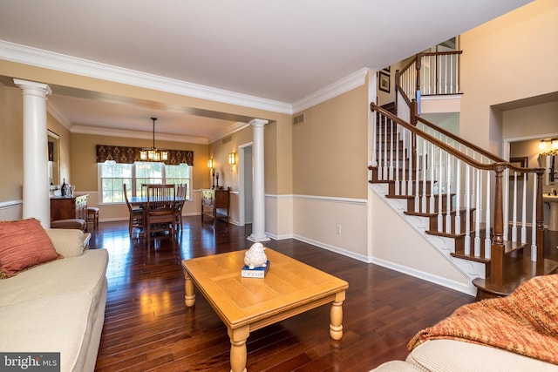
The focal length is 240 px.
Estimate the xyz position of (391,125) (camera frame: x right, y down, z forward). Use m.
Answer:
(1.48, -0.80, 3.20)

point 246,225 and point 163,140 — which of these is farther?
point 163,140

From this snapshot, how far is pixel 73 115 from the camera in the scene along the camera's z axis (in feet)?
18.2

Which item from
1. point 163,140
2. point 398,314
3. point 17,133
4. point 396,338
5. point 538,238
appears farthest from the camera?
point 163,140

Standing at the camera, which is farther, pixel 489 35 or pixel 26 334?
pixel 489 35

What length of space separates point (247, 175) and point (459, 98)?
195 inches

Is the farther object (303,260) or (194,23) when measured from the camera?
(303,260)

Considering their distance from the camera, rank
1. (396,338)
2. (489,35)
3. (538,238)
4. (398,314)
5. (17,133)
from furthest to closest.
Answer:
(489,35), (17,133), (538,238), (398,314), (396,338)

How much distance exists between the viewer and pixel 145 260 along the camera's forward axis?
346 centimetres

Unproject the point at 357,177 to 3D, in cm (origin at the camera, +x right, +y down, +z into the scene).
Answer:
(114, -13, 356)

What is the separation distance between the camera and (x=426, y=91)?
4914mm

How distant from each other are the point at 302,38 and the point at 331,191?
224 centimetres

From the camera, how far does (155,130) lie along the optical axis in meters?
7.06

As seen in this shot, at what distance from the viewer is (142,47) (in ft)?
8.99

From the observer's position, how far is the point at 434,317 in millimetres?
2008

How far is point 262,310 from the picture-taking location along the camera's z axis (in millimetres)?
1345

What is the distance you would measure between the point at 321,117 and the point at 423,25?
6.30 ft

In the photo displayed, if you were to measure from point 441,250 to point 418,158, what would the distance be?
1.29 metres

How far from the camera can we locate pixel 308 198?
4.48m

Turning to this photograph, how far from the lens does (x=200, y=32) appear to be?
2.48 metres

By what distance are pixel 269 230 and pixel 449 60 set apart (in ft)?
16.6

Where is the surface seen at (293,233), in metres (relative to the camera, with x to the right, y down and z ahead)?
(0.29, 0.94, 4.87)

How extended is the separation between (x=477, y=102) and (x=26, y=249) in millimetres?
6650
